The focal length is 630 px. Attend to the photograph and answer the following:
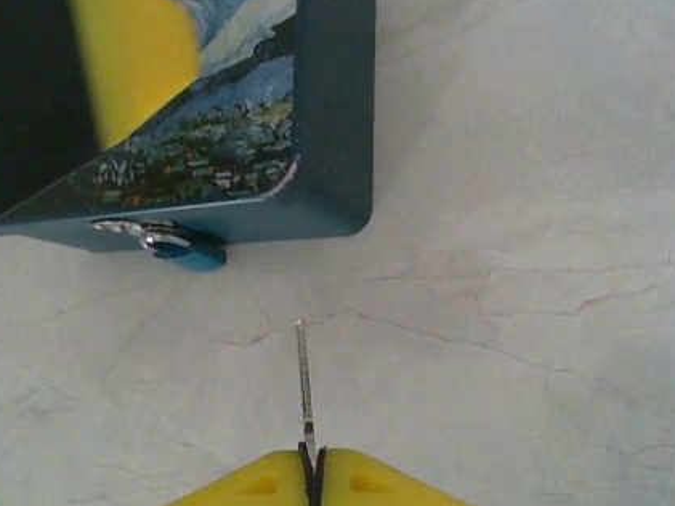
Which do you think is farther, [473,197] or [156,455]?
[156,455]

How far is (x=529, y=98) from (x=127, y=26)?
18.1cm

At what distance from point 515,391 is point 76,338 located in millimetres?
226

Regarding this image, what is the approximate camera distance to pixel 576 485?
0.223 m

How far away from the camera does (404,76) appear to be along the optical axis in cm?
27.7

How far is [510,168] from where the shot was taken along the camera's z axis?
25.2 cm

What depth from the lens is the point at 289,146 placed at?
0.206 meters

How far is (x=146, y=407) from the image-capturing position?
30.3cm

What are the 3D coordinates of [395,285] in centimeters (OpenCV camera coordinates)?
(2.4, 1.4, 26.3)

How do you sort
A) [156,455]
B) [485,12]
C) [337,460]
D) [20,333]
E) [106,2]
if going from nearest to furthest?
[337,460], [106,2], [485,12], [156,455], [20,333]

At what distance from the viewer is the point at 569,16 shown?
0.252 metres

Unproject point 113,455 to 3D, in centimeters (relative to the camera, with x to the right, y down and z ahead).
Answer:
(-11.2, 10.1, 30.7)

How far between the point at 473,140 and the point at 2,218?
200 mm

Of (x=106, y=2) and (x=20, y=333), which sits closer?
(x=106, y=2)

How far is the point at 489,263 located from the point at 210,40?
0.443ft

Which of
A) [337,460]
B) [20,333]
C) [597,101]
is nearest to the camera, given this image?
[337,460]

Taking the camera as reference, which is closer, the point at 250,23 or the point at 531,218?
the point at 250,23

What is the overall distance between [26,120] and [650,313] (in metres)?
0.205

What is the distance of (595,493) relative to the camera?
220mm

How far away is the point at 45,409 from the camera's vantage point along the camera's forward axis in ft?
1.084

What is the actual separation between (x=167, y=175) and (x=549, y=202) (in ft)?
0.470

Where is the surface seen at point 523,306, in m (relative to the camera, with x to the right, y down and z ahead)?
(0.070, 0.020, 0.240)

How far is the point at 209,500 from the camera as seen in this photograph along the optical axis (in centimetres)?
7.5
